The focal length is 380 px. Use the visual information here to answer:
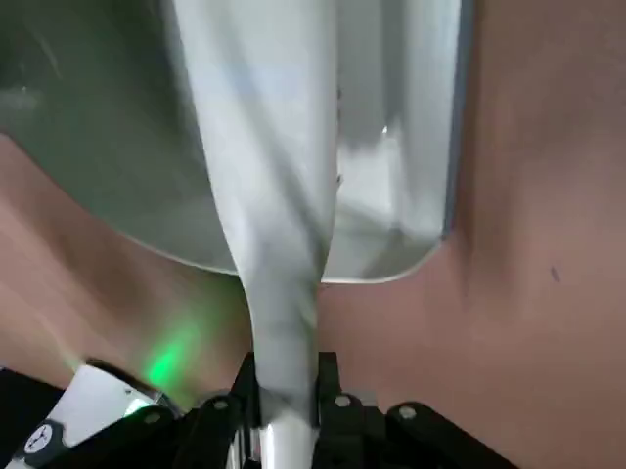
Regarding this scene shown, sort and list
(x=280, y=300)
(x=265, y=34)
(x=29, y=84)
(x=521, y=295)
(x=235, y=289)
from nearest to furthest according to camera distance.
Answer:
(x=265, y=34), (x=280, y=300), (x=29, y=84), (x=521, y=295), (x=235, y=289)

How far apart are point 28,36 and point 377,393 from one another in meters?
0.33

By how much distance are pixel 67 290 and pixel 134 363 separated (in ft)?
0.53

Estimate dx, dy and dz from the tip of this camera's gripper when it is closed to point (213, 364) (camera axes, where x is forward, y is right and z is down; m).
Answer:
(0.279, -0.107, 0.094)

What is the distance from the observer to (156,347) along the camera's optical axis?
46.9 cm

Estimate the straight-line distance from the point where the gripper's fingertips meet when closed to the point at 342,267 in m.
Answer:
0.06

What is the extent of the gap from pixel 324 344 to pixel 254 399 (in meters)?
0.19

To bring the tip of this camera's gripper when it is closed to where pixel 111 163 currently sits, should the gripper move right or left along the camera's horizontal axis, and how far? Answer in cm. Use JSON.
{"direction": "left", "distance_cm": 8.7}

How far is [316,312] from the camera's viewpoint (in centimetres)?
12.7

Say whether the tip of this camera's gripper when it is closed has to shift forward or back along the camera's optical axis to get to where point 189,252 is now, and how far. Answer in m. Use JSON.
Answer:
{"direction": "forward", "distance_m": 0.030}

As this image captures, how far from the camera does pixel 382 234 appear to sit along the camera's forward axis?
0.20 m

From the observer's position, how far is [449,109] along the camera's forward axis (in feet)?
0.51

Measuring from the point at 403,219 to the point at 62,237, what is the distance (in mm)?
341

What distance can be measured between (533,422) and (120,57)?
35.1 cm

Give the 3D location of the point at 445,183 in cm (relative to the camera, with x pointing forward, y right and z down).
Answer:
(17.6, 6.1, -2.5)

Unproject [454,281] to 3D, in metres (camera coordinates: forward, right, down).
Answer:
(0.214, 0.079, 0.026)

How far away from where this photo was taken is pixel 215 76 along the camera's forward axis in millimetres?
98

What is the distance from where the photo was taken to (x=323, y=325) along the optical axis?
292 mm

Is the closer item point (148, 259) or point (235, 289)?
point (235, 289)

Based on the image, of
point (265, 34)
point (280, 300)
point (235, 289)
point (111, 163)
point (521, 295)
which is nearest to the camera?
point (265, 34)

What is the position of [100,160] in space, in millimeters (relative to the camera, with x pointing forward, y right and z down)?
(174, -99, -35)

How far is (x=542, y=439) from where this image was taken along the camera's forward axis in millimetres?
286

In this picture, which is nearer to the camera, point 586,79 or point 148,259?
point 586,79

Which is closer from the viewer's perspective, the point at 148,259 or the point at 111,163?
the point at 111,163

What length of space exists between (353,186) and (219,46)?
0.11 m

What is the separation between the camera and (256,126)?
0.337 feet

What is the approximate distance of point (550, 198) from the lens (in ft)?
0.53
